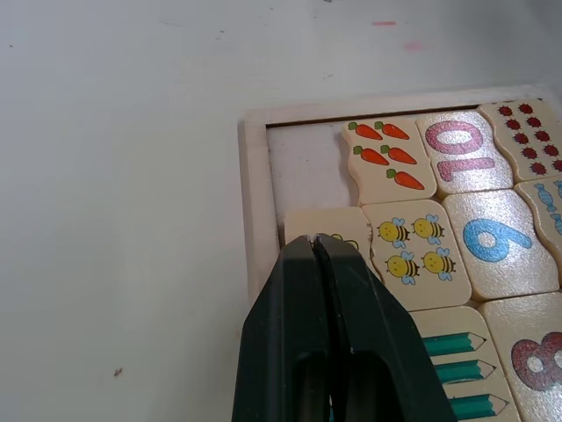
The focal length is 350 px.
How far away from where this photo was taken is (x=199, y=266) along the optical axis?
112 mm

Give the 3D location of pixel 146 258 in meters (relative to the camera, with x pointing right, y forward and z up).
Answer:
(-0.045, 0.114, -0.015)

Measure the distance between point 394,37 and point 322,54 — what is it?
37mm

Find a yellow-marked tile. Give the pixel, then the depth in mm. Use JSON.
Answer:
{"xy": [307, 221], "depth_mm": 114}

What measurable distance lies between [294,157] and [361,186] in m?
0.028

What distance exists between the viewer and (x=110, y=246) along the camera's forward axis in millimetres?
115

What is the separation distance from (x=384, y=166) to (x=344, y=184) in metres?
0.015

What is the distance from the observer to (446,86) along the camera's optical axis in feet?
0.482

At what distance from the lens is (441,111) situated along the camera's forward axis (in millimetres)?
140

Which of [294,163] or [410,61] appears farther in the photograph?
[410,61]

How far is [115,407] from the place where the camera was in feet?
0.309

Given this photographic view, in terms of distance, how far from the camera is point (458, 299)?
0.101 metres

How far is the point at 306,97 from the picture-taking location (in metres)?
0.145

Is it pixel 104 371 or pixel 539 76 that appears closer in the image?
pixel 104 371

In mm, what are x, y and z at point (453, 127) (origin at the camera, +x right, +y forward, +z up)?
(66, 130, 32)

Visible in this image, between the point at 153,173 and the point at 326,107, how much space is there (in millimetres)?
73

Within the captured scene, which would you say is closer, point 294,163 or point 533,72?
point 294,163

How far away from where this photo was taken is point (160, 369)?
9.9 centimetres
